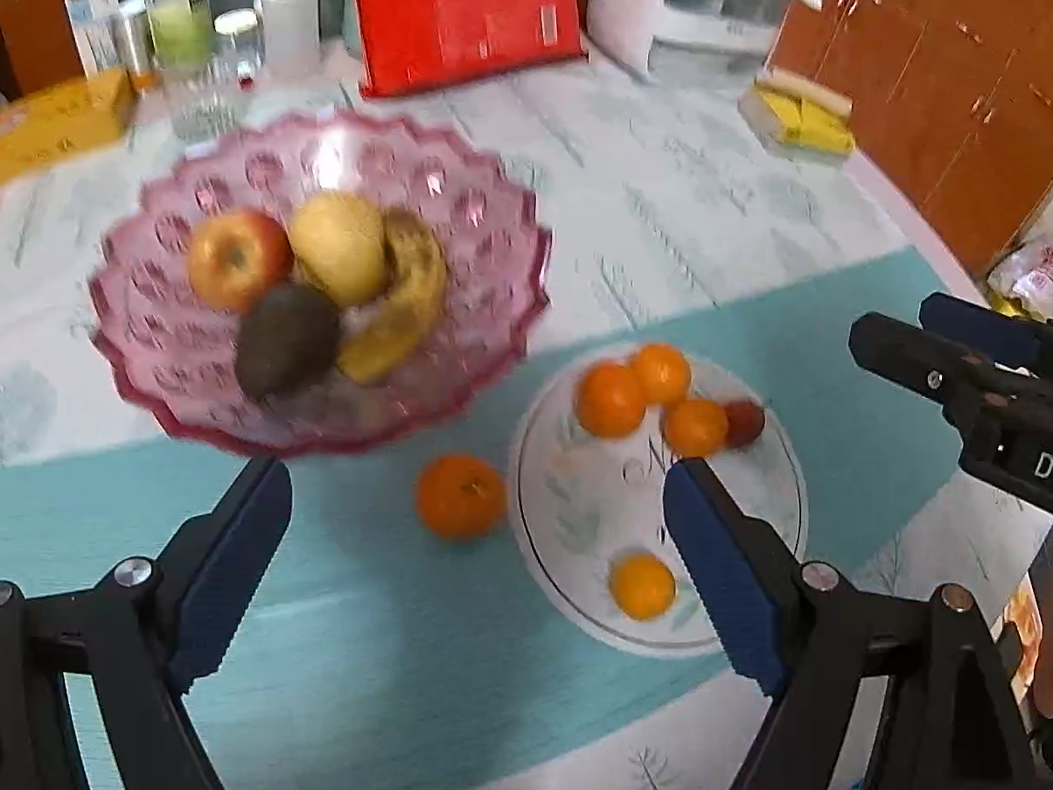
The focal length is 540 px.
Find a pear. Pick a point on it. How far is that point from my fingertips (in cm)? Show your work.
Where the fingertips would meet: pixel (469, 460), depth ≈ 13.1 cm
Pear: pixel (339, 246), depth ≈ 29.8 cm
Forward = object depth - fingertip depth = 29.8 - 13.1 = 16.7 cm
Right of the fingertips ≈ -7.4 cm
Down from the fingertips ≈ -7.7 cm
Total distance = √(forward² + right² + down²) = √(16.7² + (-7.4)² + (-7.7)²) = 19.8 cm
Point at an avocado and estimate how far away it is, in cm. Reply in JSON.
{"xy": [287, 340], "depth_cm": 26.7}
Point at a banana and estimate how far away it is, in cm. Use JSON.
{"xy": [400, 310], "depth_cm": 30.7}
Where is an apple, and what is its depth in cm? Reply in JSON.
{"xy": [239, 259], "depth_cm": 29.6}
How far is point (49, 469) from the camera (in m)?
0.254
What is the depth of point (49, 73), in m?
0.492
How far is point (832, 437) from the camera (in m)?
0.328
